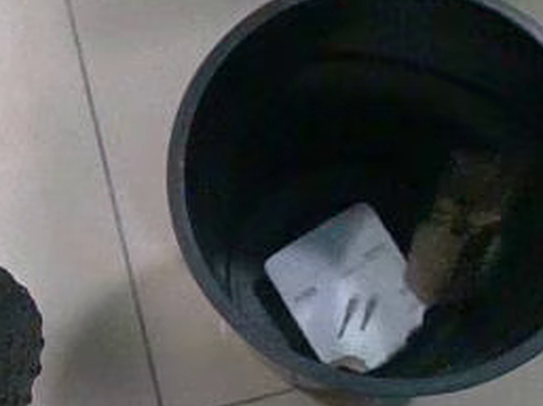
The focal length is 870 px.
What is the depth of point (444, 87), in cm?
59.2
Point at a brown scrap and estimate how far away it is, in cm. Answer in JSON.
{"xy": [463, 214], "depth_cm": 59.7}
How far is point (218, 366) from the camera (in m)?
0.691
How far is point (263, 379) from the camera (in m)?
0.689
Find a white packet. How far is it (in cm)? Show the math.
Location: (349, 284)
Edges: (312, 228), (391, 358)
Apparent size = √((391 - 312)² + (358 - 228)²) = 152 px
Physical size ≈ 12.0 cm
Depth = focal length · physical size / apparent size = 870 · 12.0 / 152 = 68.7 cm
